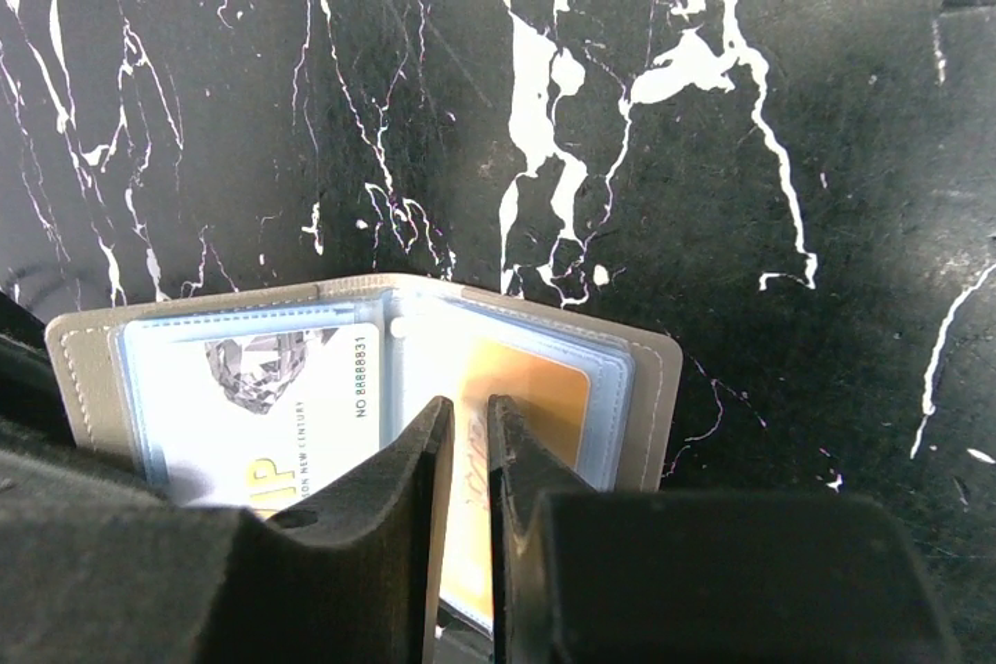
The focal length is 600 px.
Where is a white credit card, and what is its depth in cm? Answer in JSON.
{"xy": [259, 401], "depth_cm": 15.5}
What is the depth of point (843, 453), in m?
0.122
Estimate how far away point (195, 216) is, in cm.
21.0
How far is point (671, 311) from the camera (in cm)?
13.1
